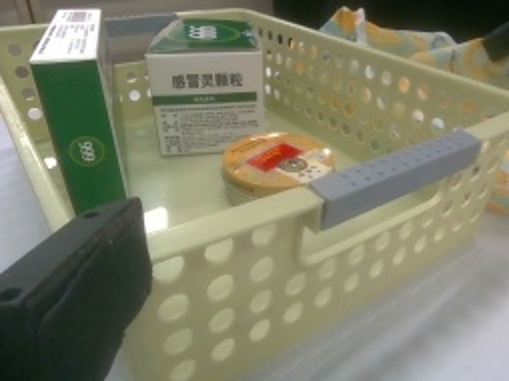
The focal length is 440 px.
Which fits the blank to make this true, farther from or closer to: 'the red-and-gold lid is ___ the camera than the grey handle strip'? Farther from.
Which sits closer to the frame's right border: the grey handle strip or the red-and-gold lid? The grey handle strip.
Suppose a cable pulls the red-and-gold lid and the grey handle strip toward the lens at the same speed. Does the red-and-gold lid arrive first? No.
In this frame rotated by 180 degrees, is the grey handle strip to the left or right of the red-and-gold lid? Left.
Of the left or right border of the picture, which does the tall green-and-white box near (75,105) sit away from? Right.
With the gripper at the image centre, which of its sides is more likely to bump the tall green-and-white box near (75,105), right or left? Left.
